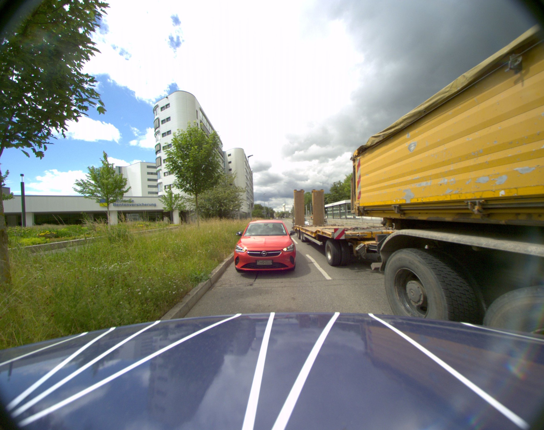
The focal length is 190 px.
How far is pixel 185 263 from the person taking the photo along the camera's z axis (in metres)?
5.46

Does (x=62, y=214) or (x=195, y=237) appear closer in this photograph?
(x=195, y=237)

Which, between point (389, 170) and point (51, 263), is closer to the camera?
point (389, 170)

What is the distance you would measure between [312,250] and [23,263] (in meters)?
9.37

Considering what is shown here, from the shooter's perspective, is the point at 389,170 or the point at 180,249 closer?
the point at 389,170

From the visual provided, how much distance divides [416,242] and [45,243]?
16.8 meters

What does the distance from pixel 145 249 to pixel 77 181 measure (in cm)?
1504

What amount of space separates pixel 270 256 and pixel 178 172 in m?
9.20

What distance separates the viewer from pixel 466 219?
1.58m

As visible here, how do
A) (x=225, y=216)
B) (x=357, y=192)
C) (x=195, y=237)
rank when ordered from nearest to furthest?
1. (x=357, y=192)
2. (x=195, y=237)
3. (x=225, y=216)

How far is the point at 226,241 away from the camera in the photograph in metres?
8.51

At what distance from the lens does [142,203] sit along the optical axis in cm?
3494

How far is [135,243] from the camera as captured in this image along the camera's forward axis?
6.09 meters

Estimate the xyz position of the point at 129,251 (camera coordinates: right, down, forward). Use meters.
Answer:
(-4.21, 1.01, 5.61)

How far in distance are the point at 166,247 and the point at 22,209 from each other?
39297 millimetres

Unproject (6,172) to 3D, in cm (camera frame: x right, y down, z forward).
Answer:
(-1838, -308, 1317)

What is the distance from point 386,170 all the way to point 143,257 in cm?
621

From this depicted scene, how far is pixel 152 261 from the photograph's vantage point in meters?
4.78

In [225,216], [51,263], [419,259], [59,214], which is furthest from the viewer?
[59,214]

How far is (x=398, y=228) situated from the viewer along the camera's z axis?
2.44m

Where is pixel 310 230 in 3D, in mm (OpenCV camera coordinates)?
(1899, 692, 9769)

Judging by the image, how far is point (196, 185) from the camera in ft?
38.5

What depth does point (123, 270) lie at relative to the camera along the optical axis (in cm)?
445
